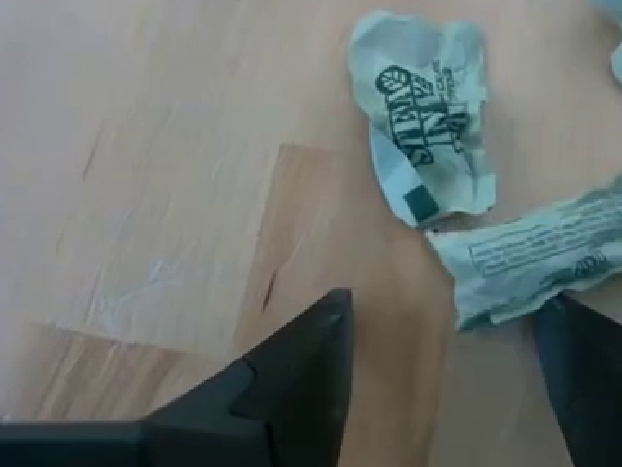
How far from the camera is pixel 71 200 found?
124 mm

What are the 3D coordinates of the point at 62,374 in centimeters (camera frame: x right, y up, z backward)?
(-4.9, -2.8, -11.7)

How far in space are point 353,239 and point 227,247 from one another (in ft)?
0.088

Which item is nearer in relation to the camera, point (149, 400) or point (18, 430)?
point (18, 430)

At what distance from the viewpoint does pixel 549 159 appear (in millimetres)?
111

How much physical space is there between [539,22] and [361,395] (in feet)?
0.311

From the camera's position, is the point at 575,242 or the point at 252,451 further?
the point at 575,242

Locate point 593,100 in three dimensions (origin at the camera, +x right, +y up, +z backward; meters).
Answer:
(0.065, 0.031, -0.112)

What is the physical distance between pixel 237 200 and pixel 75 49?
5.4 cm

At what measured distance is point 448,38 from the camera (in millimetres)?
118

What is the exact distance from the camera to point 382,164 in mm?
111

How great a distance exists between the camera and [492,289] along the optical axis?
101mm

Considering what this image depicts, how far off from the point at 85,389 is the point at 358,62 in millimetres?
89

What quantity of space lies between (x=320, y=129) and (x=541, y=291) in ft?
0.194

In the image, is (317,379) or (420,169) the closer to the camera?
(317,379)

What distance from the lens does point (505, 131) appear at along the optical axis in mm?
114

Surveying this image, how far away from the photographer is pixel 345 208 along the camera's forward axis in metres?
0.115

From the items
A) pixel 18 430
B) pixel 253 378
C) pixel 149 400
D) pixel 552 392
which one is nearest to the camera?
pixel 18 430

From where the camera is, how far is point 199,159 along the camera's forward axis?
0.401 ft

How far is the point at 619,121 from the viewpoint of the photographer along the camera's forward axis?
0.362 ft

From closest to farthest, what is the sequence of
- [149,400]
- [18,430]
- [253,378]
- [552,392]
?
[18,430], [253,378], [552,392], [149,400]

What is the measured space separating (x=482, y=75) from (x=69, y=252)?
9.8 centimetres

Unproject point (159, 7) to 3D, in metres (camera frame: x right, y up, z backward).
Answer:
(-0.035, 0.054, -0.131)
